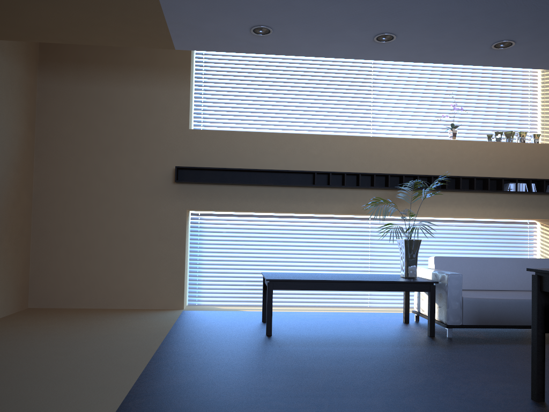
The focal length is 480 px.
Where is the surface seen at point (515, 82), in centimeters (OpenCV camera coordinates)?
(381, -215, 751)

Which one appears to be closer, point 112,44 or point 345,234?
point 112,44

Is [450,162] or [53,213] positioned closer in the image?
[53,213]

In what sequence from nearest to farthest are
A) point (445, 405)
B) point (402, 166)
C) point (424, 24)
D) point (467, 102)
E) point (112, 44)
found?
point (445, 405) → point (424, 24) → point (112, 44) → point (402, 166) → point (467, 102)

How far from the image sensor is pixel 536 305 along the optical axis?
10.6 feet

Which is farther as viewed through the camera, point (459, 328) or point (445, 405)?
point (459, 328)

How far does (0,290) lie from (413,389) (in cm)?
486

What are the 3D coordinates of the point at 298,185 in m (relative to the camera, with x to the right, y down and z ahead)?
(0.34, -0.46, 6.64)

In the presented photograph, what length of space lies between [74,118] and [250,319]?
12.1 ft

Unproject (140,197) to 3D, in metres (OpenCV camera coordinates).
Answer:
(-1.87, -0.30, 6.64)

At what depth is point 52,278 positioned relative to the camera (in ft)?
21.4

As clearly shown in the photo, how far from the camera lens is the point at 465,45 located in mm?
4781

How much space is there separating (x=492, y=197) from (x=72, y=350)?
5.97m

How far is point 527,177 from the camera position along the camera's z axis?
7112 mm

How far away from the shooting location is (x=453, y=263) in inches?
236

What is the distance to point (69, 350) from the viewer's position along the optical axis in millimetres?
4273

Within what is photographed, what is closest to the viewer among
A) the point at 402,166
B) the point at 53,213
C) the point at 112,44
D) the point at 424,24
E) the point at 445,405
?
the point at 445,405

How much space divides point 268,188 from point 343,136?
133 centimetres

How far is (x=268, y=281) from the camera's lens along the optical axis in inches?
206

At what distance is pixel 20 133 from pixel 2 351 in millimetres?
3092

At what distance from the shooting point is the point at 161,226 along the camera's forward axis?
262 inches

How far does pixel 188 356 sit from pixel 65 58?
474 centimetres

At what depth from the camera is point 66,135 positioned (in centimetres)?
658
